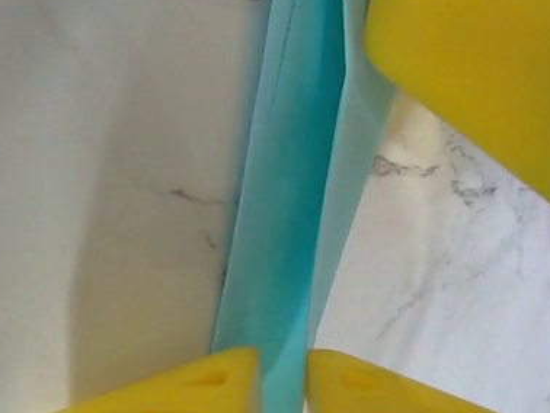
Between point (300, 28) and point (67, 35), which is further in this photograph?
point (300, 28)

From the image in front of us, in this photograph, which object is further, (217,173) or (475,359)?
(475,359)

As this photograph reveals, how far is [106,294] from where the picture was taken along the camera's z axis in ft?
0.238

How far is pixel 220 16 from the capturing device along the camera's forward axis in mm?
75

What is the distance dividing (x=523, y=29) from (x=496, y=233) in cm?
11.6

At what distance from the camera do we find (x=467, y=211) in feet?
0.494

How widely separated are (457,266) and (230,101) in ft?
0.321

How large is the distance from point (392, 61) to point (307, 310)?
4.7 centimetres

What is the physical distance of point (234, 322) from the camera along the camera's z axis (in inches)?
3.55

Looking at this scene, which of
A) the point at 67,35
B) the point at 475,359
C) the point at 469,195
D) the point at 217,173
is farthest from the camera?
the point at 475,359

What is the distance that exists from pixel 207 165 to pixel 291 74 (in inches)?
0.77

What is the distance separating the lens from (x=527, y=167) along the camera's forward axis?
6.8cm

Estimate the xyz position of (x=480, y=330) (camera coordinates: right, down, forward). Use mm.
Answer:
(65, 39, 180)

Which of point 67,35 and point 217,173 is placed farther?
point 217,173

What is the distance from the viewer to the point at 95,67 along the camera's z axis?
2.52 inches

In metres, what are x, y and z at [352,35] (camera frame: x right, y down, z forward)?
(0.012, -0.027, 0.090)

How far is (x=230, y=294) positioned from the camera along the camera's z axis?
0.088 metres

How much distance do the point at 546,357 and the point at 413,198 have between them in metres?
0.172

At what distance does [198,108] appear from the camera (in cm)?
7.6

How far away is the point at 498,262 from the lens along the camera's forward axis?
0.584 feet

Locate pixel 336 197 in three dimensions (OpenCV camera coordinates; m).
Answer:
(0.011, -0.002, 0.102)

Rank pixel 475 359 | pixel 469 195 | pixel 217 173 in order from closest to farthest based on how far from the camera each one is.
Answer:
pixel 217 173
pixel 469 195
pixel 475 359

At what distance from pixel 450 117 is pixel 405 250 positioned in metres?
0.059
